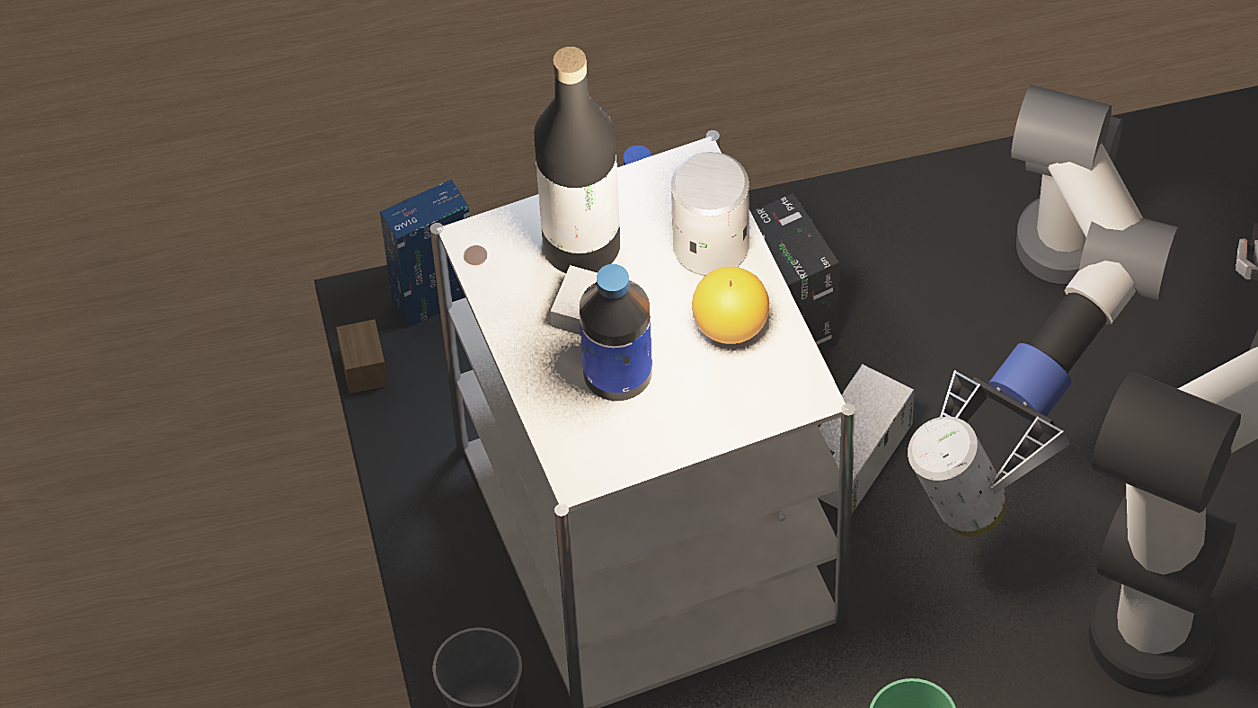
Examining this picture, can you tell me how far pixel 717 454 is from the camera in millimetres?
3866

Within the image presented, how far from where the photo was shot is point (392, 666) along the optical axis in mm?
5300

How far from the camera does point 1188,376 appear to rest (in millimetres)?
4390

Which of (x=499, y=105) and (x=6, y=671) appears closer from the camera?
(x=6, y=671)

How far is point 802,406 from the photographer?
12.767 feet

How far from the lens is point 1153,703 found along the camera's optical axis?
13.719ft

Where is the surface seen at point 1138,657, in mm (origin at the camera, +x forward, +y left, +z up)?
(4171, -517, -308)

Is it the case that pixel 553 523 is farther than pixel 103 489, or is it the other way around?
pixel 103 489

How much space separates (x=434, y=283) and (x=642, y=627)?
0.52 m

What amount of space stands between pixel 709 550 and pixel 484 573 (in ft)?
0.93

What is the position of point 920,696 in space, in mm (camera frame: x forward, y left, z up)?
(4116, -292, -344)

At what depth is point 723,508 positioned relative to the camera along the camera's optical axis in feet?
13.10

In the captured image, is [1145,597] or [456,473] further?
[456,473]

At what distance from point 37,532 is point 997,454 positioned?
1.60 metres

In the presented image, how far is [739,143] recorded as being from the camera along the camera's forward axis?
225.40 inches

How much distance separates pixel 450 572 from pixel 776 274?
0.55 meters

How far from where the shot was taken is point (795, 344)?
3.93m
